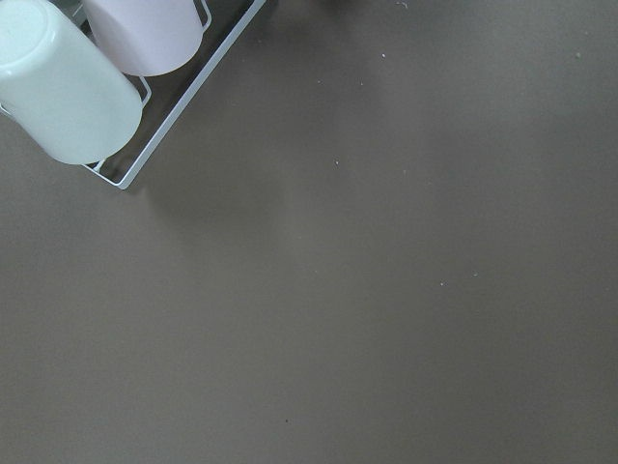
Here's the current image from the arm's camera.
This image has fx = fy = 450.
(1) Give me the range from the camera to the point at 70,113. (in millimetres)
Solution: 270 millimetres
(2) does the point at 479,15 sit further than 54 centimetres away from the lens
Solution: no
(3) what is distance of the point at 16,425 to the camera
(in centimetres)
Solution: 36.4 centimetres
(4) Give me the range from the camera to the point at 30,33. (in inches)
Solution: 9.4 inches
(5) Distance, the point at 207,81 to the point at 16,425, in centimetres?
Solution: 33.2 centimetres
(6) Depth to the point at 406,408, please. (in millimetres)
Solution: 367 millimetres
